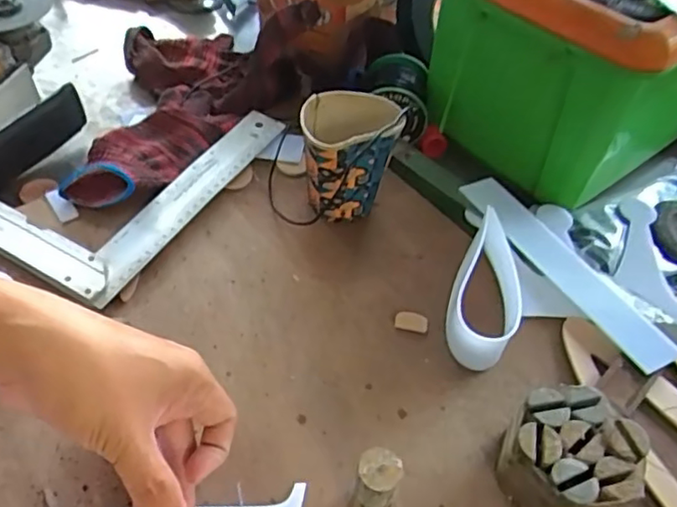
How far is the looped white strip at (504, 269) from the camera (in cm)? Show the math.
Endpoints: (494, 210), (457, 363)
Actual size ~ 12.2 cm
Size in the image = sqrt((494 - 457)**2 + (363 - 210)**2) = 157 px
Focal length ~ 630 px
Depth = focal length * actual size / size in the image = 630 * 12.2 / 157 = 49.0 cm
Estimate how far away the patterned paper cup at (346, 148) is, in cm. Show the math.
Endpoints: (353, 91), (353, 220)
Actual size ~ 10.9 cm
Size in the image = 220 - 91 = 129 px
Depth = focal length * actual size / size in the image = 630 * 10.9 / 129 = 53.2 cm
